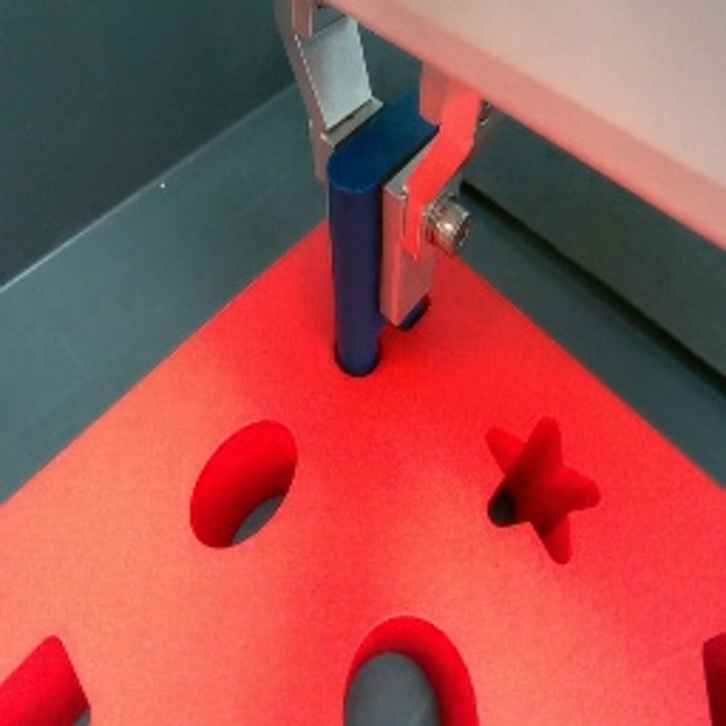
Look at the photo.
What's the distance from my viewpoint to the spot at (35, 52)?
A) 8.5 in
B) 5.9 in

A

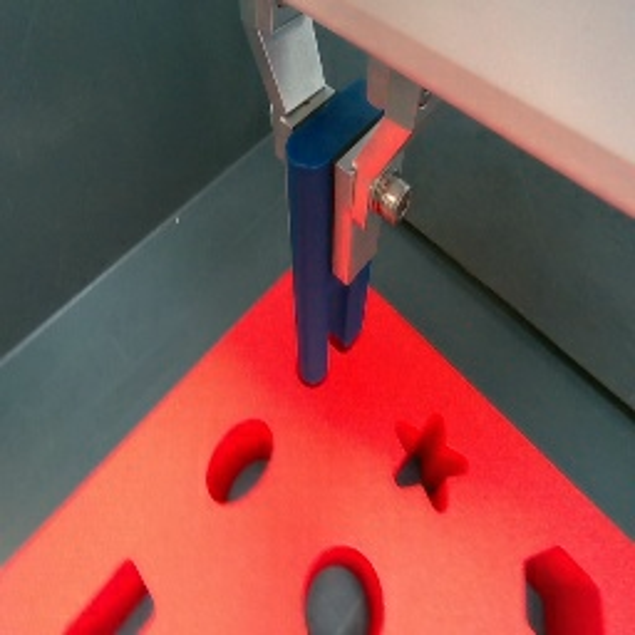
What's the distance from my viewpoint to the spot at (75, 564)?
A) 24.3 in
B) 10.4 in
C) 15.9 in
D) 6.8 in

D

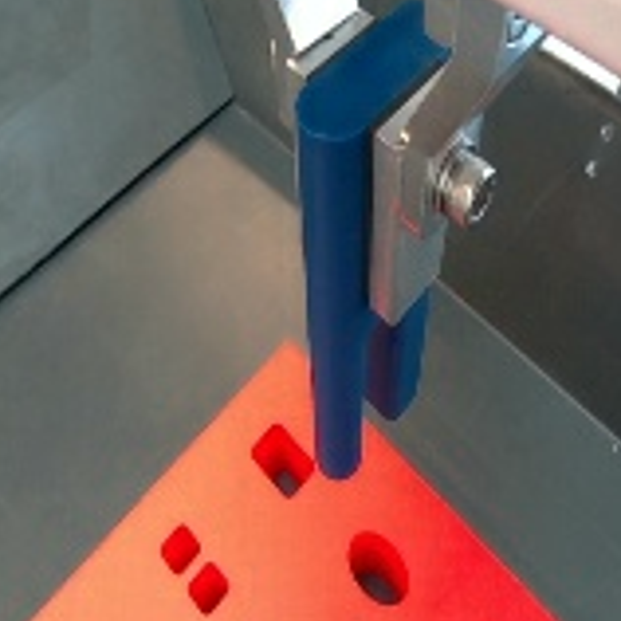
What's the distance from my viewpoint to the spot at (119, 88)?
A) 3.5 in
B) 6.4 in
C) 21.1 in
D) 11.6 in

C

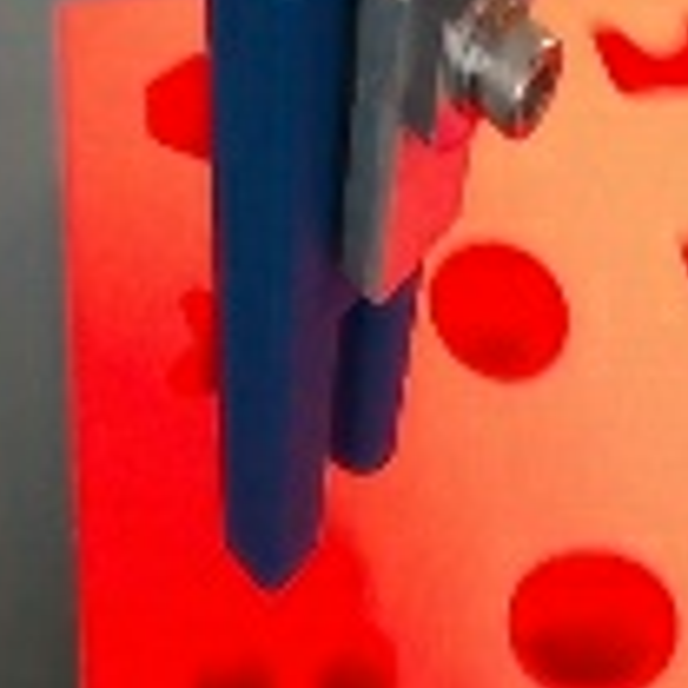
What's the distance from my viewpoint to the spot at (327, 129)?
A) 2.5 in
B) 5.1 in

B

